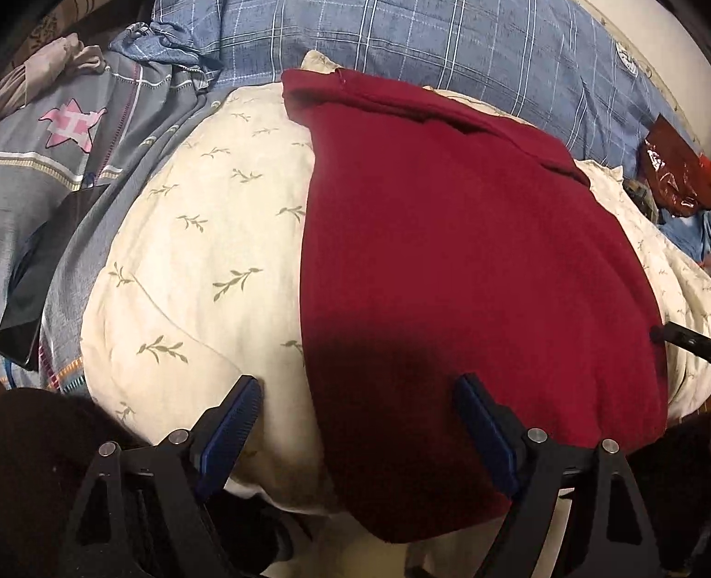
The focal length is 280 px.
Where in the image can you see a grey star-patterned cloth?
(54, 160)

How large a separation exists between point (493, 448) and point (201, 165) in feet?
0.77

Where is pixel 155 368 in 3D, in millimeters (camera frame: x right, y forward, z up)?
(-88, 99, -34)

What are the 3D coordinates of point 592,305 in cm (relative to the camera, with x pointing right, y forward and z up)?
(15.9, 14.2, -0.9)

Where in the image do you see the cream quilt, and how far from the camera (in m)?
(192, 243), 0.134 m

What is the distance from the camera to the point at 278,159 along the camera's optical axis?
0.18 meters

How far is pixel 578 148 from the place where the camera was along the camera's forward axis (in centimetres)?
42.0

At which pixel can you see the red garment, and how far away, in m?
(469,261), 0.145 m

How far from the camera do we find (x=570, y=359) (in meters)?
0.12

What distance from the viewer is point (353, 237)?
0.475 feet

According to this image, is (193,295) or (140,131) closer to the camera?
(193,295)

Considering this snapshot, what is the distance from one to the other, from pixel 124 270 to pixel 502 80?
0.60 meters

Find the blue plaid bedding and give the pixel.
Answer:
(423, 27)

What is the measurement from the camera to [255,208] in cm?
15.0

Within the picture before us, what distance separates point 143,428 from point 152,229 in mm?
111

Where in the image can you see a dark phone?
(40, 280)

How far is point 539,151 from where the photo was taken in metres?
0.27

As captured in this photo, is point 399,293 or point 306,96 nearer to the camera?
point 399,293

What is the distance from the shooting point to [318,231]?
0.14 meters

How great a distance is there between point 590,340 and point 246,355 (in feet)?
0.63

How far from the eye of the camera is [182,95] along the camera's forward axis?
290 mm

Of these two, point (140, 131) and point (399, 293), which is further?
point (140, 131)
